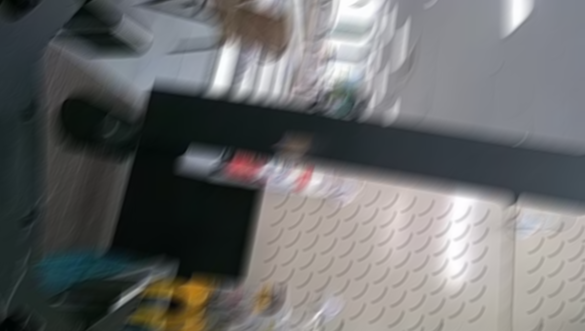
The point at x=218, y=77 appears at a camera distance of 2.1 metres.
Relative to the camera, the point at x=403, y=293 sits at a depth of 0.5 metres.
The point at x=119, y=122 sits 0.5 metres from the camera.
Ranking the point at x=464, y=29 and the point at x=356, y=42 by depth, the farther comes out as the point at x=356, y=42.
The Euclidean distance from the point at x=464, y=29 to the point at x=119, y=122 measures 3.2 metres.
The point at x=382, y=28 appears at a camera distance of 3.4 metres.
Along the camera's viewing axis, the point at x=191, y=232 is 0.5 metres out.
